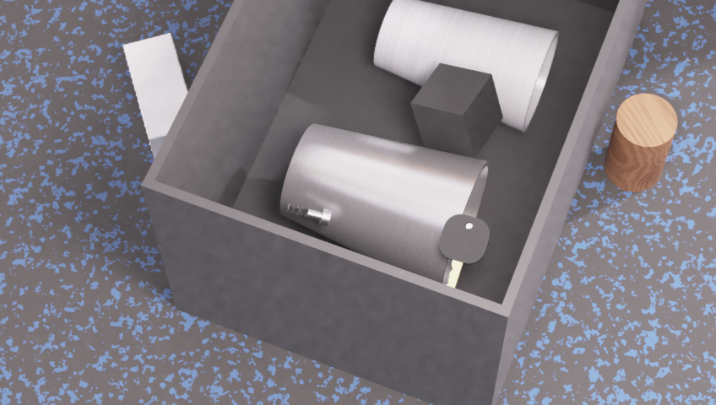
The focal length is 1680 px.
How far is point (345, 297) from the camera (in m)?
0.894
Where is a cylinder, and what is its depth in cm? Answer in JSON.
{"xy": [640, 142], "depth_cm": 99.8}
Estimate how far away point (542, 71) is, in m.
1.073
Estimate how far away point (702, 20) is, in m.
1.105
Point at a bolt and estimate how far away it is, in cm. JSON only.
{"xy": [311, 213], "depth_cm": 97.1}
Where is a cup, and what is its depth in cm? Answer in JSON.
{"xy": [471, 47], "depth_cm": 102.4}
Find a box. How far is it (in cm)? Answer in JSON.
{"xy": [156, 84], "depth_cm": 104.9}
